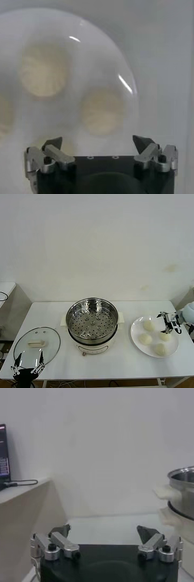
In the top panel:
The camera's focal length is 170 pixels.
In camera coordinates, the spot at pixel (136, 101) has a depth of 35.0cm.
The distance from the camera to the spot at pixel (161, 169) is 14.9cm.
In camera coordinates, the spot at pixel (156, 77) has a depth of 39.7cm.
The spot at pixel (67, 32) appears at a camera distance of 28.8cm.
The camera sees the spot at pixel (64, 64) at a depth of 29.3cm.
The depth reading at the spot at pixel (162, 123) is 40.3cm.
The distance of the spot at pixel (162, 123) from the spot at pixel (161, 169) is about 27.1cm.
